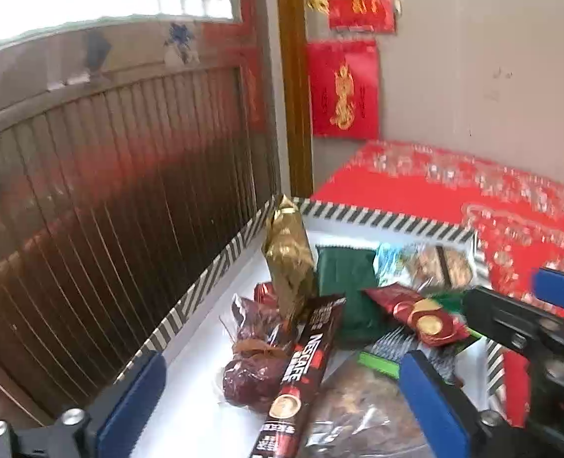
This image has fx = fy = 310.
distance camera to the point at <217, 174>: 57.6 centimetres
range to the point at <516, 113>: 51.9 centimetres
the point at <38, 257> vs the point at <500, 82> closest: the point at <38, 257>
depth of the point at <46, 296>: 29.5 centimetres
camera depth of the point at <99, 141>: 33.8 centimetres
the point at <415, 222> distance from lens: 28.7 centimetres
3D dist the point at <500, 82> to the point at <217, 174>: 66.5 centimetres
